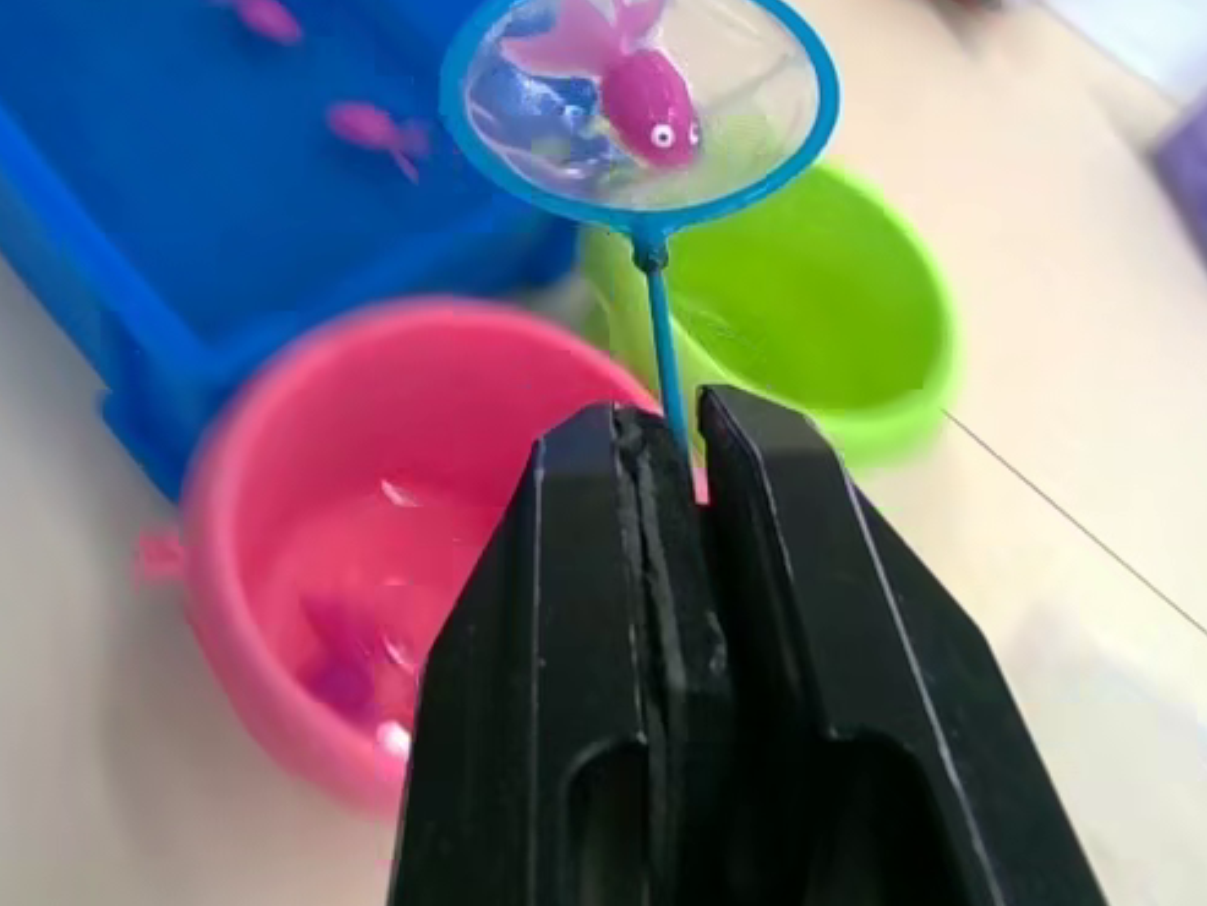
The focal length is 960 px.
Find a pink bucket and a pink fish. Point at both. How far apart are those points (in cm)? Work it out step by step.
Pink bucket: at (356, 473), depth ≈ 24.9 cm
Pink fish: at (361, 123), depth ≈ 34.3 cm
Difference across the image ≈ 11.5 cm
Depth difference = 34.3 - 24.9 = 9.4 cm
Distance = sqrt(difference across the image^2 + depth difference^2) = sqrt(11.5^2 + 9.4^2) = 14.9 cm
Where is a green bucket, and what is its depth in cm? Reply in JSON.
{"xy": [809, 299], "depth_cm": 35.3}
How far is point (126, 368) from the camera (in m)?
0.24
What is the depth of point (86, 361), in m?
0.27
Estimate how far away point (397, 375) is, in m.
0.24
